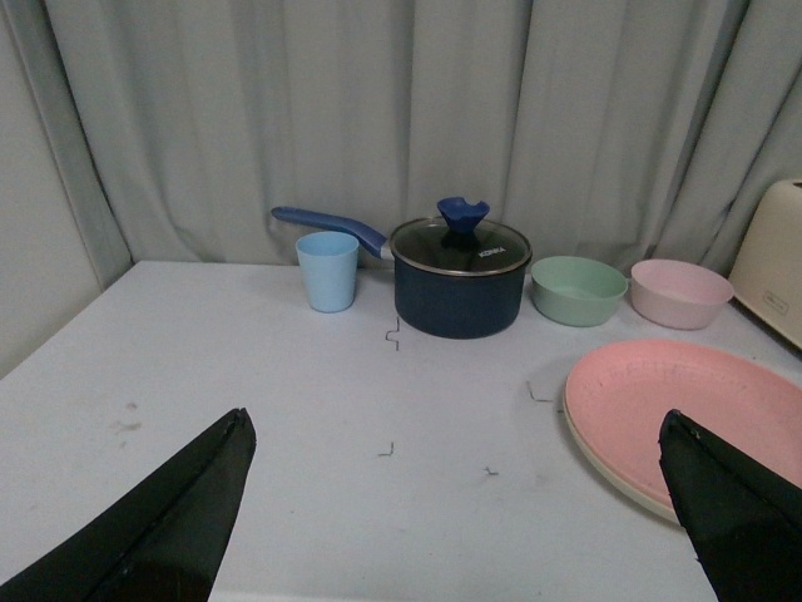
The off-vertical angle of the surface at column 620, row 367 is 54 deg.
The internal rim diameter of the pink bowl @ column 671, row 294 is 11.3 cm.
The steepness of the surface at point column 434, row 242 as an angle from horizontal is 6 deg.
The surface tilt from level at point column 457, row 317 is 84 deg.
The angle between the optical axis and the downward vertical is 60 deg.
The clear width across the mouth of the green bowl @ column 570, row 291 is 11.3 cm.
